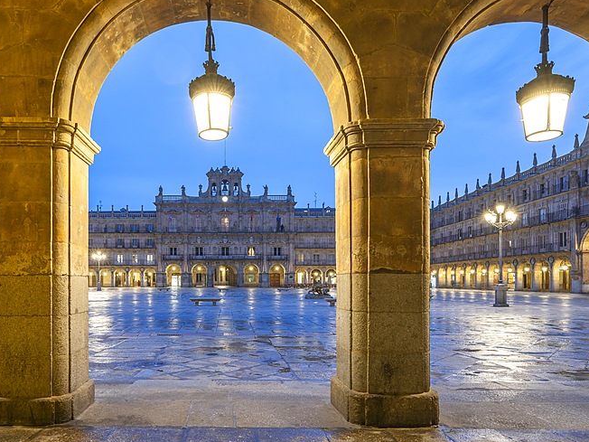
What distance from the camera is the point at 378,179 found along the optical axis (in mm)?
4065

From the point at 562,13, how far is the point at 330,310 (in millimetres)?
14880

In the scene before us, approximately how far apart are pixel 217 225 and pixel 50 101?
196 feet

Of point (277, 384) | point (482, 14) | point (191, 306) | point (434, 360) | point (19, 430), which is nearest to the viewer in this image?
point (19, 430)

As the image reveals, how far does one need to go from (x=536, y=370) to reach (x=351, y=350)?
13.1 feet

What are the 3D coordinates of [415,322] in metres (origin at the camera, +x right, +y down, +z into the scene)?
(0.96, 0.82, 4.08)

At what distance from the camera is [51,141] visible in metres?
3.71

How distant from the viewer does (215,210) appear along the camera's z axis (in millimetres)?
62701

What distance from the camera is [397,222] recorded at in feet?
13.3

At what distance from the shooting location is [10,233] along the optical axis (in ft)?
12.1

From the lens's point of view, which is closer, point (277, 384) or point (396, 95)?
point (396, 95)

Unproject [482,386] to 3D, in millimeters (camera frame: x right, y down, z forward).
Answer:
(2041, 1810, 5642)

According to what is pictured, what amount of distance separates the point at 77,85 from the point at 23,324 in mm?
2072

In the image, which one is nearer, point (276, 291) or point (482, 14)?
point (482, 14)

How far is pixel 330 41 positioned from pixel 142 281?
209ft

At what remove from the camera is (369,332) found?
4.04 m

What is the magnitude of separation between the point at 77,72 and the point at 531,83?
12.6 ft

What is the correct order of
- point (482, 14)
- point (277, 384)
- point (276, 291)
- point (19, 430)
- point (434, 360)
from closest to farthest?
point (19, 430) < point (482, 14) < point (277, 384) < point (434, 360) < point (276, 291)

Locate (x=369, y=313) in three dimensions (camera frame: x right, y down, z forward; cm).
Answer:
(60, 74, 404)

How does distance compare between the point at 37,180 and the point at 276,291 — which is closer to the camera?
the point at 37,180

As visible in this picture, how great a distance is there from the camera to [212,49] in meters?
3.99

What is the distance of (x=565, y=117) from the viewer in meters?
4.20

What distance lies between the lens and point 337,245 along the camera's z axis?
476 centimetres
